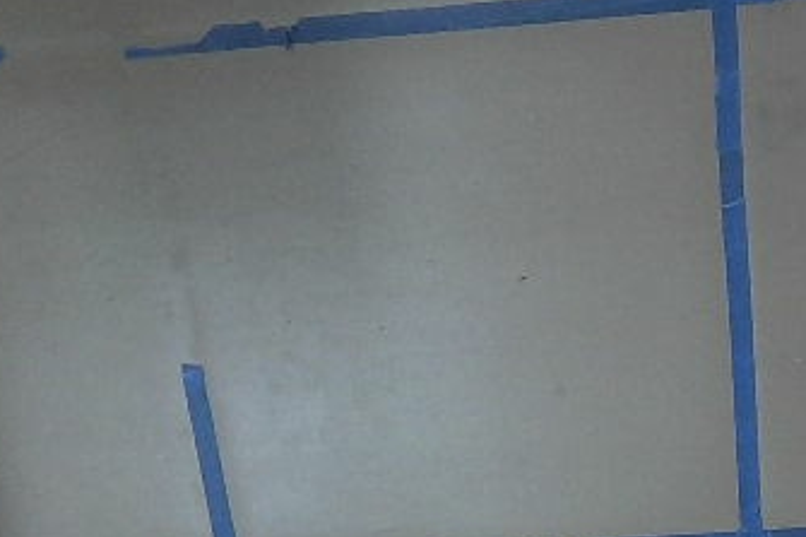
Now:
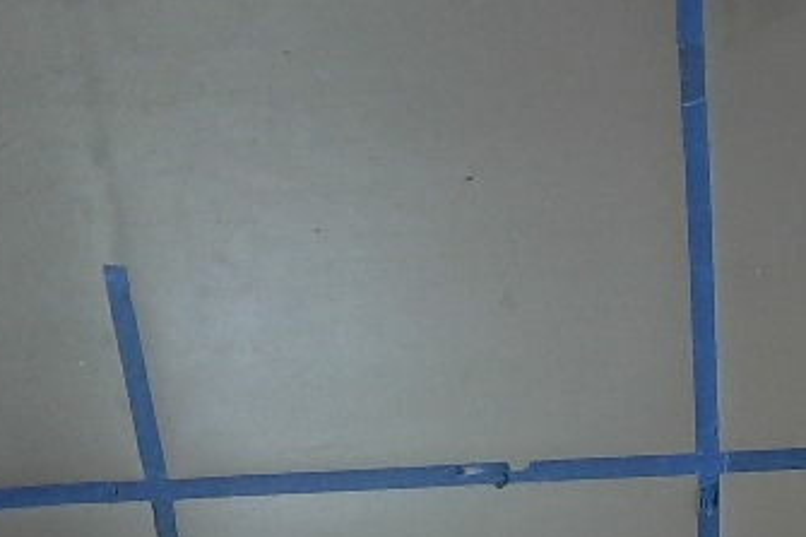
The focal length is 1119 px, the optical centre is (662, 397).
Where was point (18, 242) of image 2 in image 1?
[102, 344]
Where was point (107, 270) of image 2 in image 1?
[184, 369]
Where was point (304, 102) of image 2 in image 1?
[369, 211]
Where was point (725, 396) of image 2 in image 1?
[767, 476]
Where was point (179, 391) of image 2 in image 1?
[251, 480]
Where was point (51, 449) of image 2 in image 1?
[132, 536]
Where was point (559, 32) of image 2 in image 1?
[606, 142]
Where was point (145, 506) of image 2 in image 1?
out of view
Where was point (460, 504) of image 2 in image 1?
out of view
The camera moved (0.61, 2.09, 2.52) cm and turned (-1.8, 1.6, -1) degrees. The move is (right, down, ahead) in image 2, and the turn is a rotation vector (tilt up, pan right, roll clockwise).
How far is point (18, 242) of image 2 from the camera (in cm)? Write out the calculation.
Match in image 1: (102, 344)
Lens distortion: small
With the camera's turn undone = (102, 344) rotated by (1.8, -1.6, 1) degrees = (62, 297)
Parallax in y = 297 - 242 = 55 px
Pixels from centre = 297 - 397 = -100 px
Depth = (focal length * move down - pixels from centre * move ahead) / parallax = (1119 * 2.09 - (-100) * 2.52) / 55 = (2338.71 - (-252)) / 55 = 2590.71 / 55 = 47.1 cm
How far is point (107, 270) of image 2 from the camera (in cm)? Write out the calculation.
Match in image 1: (184, 369)
Lens distortion: small
With the camera's turn undone = (184, 369) rotated by (1.8, -1.6, 1) degrees = (147, 324)
Parallax in y = 324 - 270 = 54 px
Pixels from centre = 324 - 397 = -73 px
Depth = (focal length * move down - pixels from centre * move ahead) / parallax = (1119 * 2.09 - (-73) * 2.52) / 54 = (2338.71 - (-183.96)) / 54 = 2522.67 / 54 = 46.7 cm
